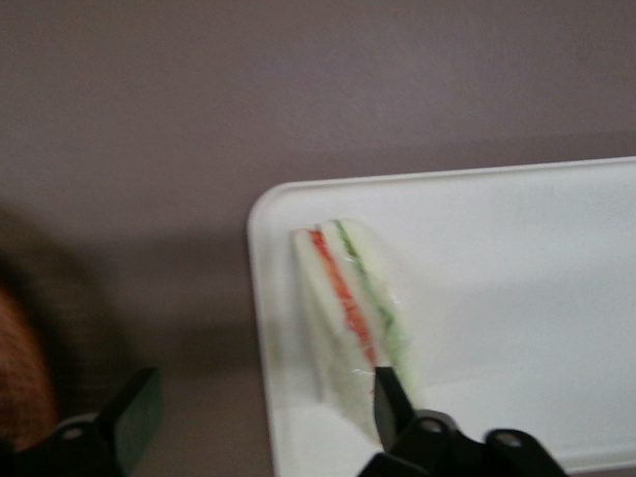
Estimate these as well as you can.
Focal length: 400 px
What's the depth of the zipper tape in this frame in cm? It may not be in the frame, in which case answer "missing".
missing
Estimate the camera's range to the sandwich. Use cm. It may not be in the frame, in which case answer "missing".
I'd estimate 29.3 cm.
